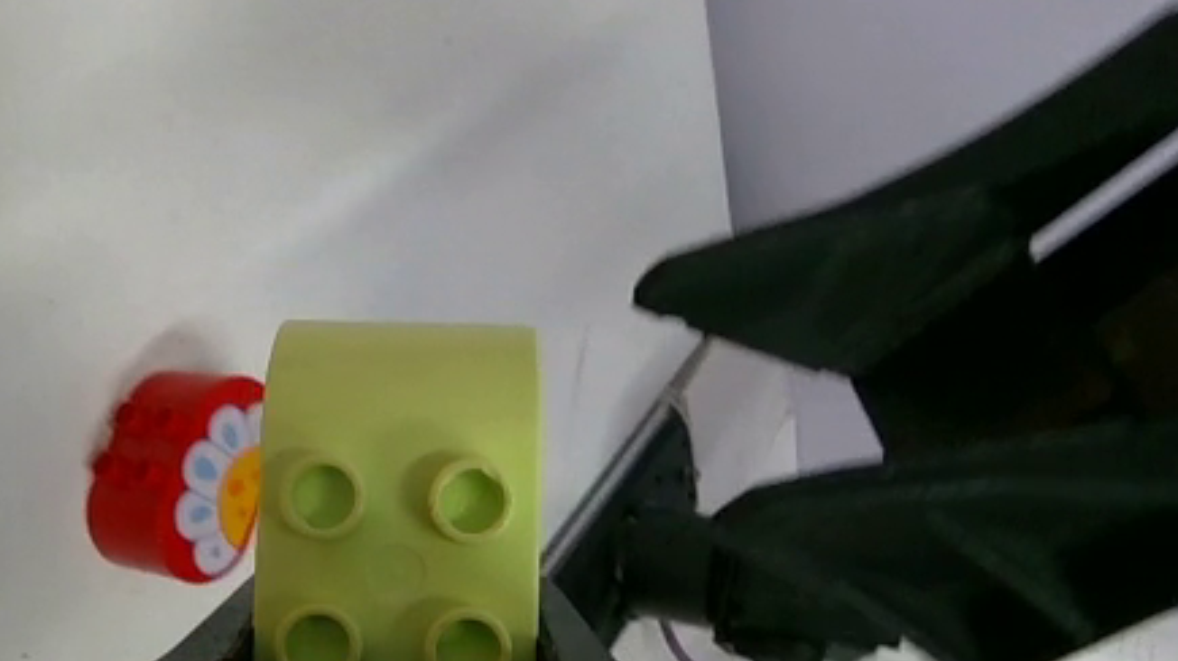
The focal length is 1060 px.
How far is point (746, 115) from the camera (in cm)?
71.1
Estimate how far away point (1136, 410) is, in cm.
20.9
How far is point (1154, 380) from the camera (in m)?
0.207
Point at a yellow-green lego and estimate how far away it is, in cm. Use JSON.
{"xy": [399, 524], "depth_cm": 11.6}
